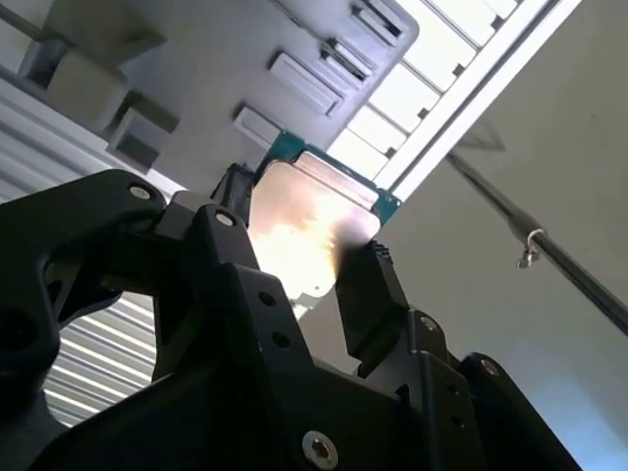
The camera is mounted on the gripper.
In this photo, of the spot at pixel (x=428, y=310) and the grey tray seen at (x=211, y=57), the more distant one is the spot at pixel (x=428, y=310).
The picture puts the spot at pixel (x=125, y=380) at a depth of 48.4 centimeters.
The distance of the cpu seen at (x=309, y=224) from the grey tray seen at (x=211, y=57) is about 23.7 centimeters.
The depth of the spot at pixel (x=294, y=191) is 13.8 centimeters.
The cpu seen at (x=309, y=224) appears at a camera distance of 14.4 centimeters.
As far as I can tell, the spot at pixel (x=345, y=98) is 35.2 centimeters from the camera.
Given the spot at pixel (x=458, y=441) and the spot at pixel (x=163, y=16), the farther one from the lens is the spot at pixel (x=163, y=16).
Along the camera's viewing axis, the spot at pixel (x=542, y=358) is 168.4 centimeters out.
